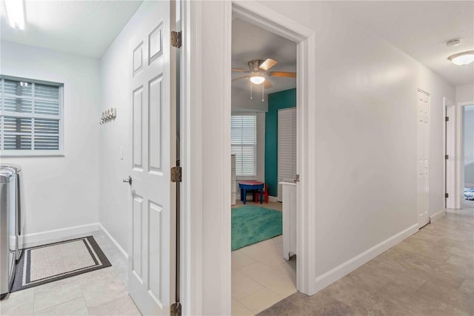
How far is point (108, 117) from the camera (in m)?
3.13
